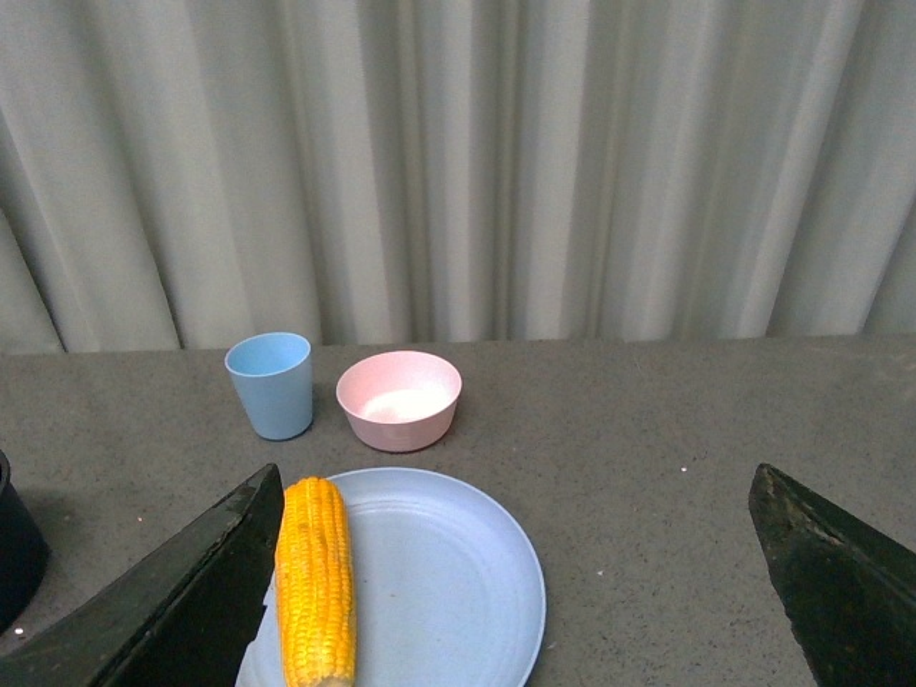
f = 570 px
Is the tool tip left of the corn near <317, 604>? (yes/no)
No.
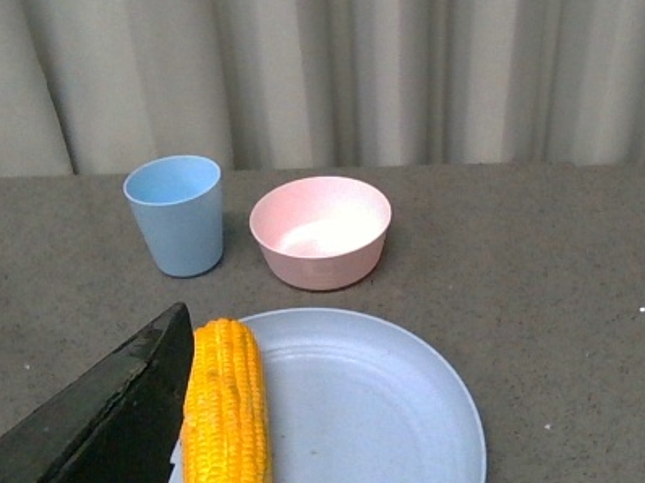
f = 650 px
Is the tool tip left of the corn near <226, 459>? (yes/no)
No.
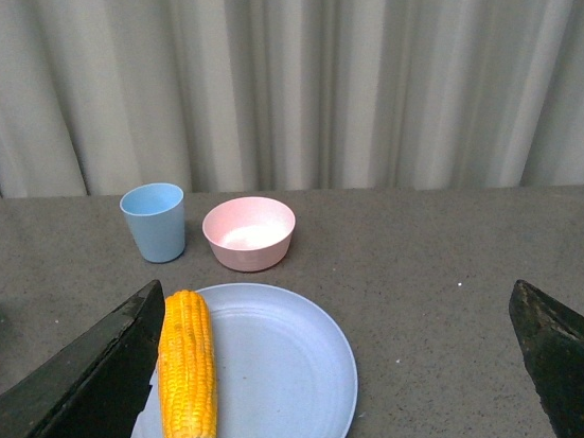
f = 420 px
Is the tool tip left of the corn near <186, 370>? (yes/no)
No.
